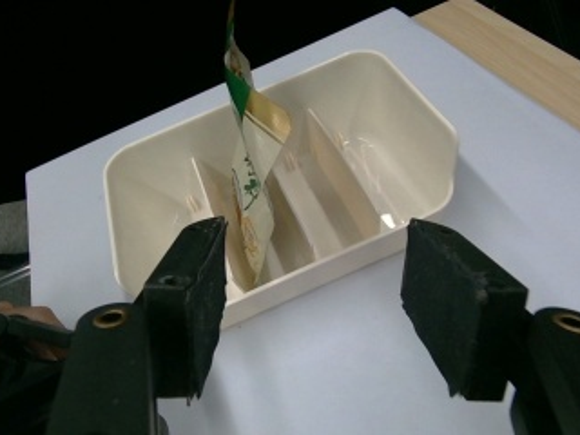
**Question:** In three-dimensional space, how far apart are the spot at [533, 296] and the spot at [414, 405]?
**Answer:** About 11.2 cm, straight-line.

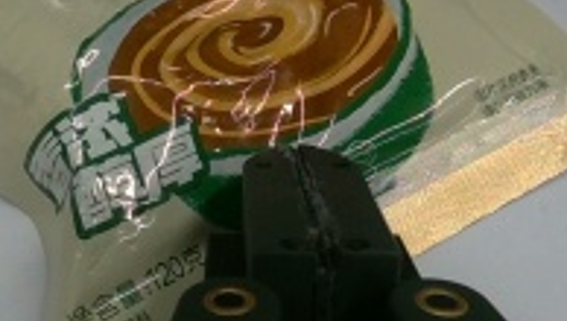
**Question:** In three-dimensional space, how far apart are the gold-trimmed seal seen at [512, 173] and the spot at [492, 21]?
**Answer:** About 3.4 cm, straight-line.

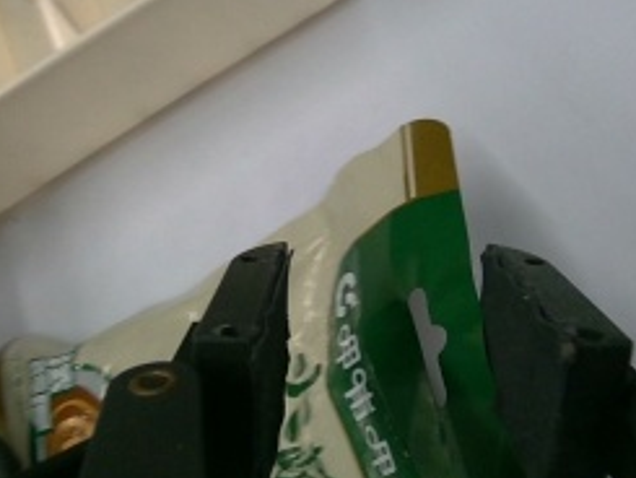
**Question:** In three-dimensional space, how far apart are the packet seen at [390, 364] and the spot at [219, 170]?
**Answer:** About 10.9 cm, straight-line.

